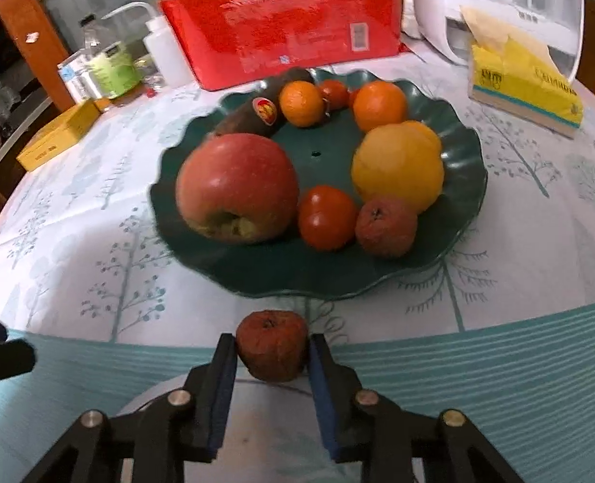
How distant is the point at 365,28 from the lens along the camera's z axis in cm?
28.8

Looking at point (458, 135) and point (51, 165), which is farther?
point (51, 165)

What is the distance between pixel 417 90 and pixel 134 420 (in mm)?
287

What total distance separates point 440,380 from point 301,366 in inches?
2.72

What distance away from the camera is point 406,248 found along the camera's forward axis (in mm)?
134

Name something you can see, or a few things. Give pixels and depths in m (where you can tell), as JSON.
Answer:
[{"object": "dark green wavy plate", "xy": [221, 266], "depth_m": 0.152}, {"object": "dark banana", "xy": [255, 112], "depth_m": 0.220}, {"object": "wrinkled red fruit", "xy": [385, 227], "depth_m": 0.130}, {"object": "yellow tissue box", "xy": [525, 84]}, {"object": "yellow fruit", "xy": [397, 171], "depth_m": 0.139}, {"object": "red apple", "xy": [239, 187], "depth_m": 0.132}]

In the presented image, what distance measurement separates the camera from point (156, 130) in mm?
312

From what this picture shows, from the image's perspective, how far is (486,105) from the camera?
240 mm

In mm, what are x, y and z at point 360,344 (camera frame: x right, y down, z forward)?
(31, 50, 134)

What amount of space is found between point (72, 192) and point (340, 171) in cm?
31.7

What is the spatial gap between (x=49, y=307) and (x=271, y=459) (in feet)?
0.732

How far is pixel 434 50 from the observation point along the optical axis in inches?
13.53

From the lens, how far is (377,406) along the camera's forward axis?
7.0 centimetres

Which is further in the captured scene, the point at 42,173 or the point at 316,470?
the point at 42,173

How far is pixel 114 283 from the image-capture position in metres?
0.183

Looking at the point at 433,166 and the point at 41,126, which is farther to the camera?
the point at 41,126

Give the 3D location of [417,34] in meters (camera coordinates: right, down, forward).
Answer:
(0.206, -0.345, 0.368)

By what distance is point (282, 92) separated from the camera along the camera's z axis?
222mm
